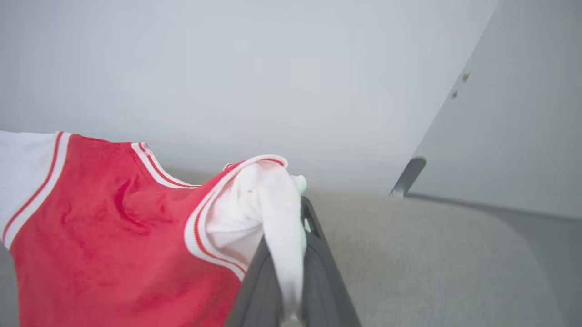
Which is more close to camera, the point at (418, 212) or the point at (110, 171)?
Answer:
point at (110, 171)
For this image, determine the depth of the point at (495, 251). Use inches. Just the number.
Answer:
13.4
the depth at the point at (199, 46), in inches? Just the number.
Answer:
14.9
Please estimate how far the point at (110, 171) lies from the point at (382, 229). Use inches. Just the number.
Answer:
15.1
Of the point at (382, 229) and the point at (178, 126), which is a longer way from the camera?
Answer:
point at (178, 126)
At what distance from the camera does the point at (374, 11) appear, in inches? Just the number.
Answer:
12.2
